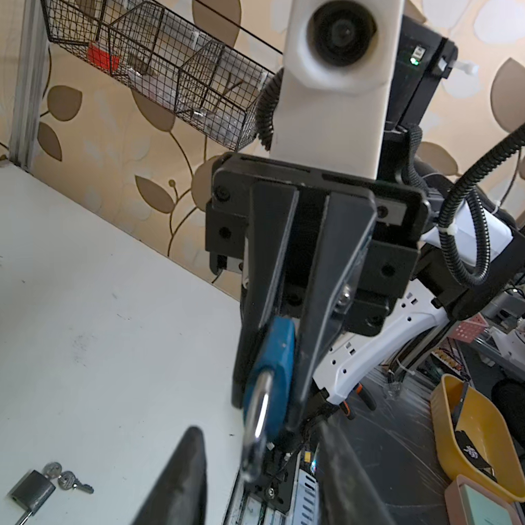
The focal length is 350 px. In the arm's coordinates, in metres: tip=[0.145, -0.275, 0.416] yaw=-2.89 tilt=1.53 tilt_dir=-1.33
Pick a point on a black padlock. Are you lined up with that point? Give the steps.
Black padlock: at (35, 487)
Where the gripper would land, going straight down: (262, 448)
Error right in the picture ≈ -0.091 m
Error up in the picture ≈ 0.158 m, ignoring height (the point only appears below the landing spot because of the viewpoint)
Picture right, in the arm's axes = (cos(yaw), sin(yaw)) = (cos(-2.89), sin(-2.89)) = (-0.969, -0.249)
Picture up, in the arm's axes = (-sin(yaw), cos(yaw)) = (0.249, -0.969)
Move = error right × picture right + error up × picture up = -0.091 × (-0.969, -0.249) + 0.158 × (0.249, -0.969) = (0.128, -0.130) m
Target = tip + move = (0.145, -0.275) + (0.128, -0.130) = (0.273, -0.405) m
Length of the move = √(0.128² + (-0.130)²) = 0.182 m
Lined up (within 0.02 m)? 0.182 ≥ 0.02, so no
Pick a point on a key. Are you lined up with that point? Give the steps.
Key: at (69, 483)
Where the gripper would land, going straight down: (262, 448)
Error right in the picture ≈ -0.059 m
Error up in the picture ≈ 0.173 m, ignoring height (the point only appears below the landing spot because of the viewpoint)
Picture right, in the arm's axes = (cos(yaw), sin(yaw)) = (cos(-2.89), sin(-2.89)) = (-0.969, -0.249)
Picture up, in the arm's axes = (-sin(yaw), cos(yaw)) = (0.249, -0.969)
Move = error right × picture right + error up × picture up = -0.059 × (-0.969, -0.249) + 0.173 × (0.249, -0.969) = (0.100, -0.153) m
Target = tip + move = (0.145, -0.275) + (0.100, -0.153) = (0.245, -0.428) m
Length of the move = √(0.100² + (-0.153)²) = 0.183 m
Lined up (within 0.02 m)? 0.183 ≥ 0.02, so no
